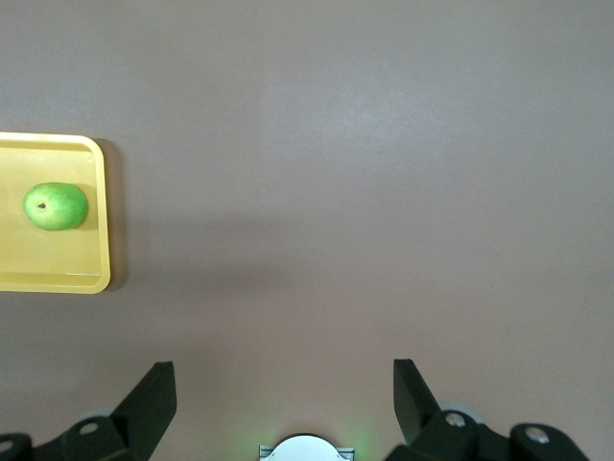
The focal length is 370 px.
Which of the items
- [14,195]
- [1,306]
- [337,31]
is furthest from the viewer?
[1,306]

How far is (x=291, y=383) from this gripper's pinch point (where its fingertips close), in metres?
0.582

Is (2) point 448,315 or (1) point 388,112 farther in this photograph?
(2) point 448,315

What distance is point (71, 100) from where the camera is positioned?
601mm

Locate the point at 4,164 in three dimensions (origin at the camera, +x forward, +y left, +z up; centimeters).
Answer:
(61.9, 51.3, 11.3)

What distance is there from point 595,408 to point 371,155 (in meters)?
0.653

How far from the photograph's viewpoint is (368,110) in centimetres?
60.5

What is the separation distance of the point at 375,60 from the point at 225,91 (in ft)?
0.805

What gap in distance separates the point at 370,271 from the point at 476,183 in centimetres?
23.3

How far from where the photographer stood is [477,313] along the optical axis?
0.672 metres

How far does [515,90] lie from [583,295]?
38.6 cm

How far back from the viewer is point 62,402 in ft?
2.319

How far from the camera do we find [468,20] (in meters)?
0.578

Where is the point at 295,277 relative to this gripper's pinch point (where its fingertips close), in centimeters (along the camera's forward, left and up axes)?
(49.5, 1.4, -2.0)

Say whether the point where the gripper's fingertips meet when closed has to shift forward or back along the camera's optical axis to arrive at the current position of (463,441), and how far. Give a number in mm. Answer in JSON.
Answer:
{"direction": "back", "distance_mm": 68}

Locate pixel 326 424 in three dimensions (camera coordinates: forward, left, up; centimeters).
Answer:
(71.6, -3.4, -37.4)

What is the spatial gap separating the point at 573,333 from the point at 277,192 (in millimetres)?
601

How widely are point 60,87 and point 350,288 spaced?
0.587 metres

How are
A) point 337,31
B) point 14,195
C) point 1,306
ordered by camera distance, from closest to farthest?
point 337,31, point 14,195, point 1,306

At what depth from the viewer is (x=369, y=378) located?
69.7cm

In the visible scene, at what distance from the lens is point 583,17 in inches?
22.74

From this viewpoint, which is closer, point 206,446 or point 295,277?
point 295,277

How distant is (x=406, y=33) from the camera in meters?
0.582

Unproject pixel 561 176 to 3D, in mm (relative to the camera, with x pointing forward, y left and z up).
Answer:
(625, -429, 95)

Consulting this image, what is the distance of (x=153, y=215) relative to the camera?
63.8 cm

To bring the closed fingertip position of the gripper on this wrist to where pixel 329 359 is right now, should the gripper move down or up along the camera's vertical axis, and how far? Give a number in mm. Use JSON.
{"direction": "down", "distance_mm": 177}
